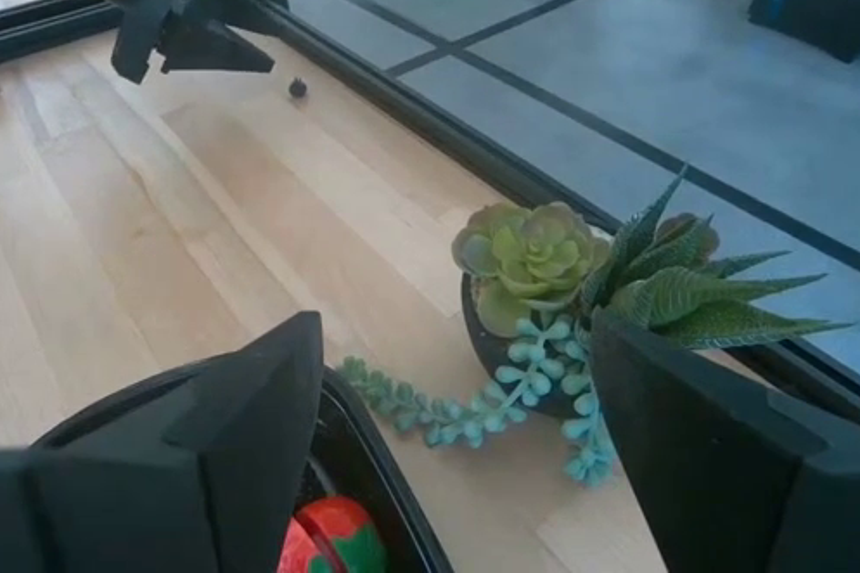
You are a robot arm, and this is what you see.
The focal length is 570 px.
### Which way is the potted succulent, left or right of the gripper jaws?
Looks like right.

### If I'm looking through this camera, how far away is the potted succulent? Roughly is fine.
It's 24 cm away.

